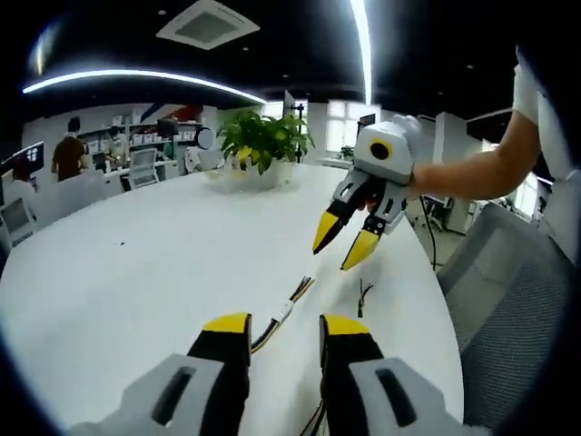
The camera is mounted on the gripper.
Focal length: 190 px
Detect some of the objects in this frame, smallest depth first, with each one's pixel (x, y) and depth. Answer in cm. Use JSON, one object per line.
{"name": "black wire bundle", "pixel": [305, 283], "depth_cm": 25.0}
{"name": "green potted plant", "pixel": [251, 138], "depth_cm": 62.6}
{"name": "computer monitor", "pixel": [289, 101], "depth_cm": 190.3}
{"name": "gray mesh office chair", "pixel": [142, 173], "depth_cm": 199.4}
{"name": "computer monitor", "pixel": [365, 121], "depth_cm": 258.9}
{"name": "green potted plant", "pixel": [346, 153], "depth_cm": 393.2}

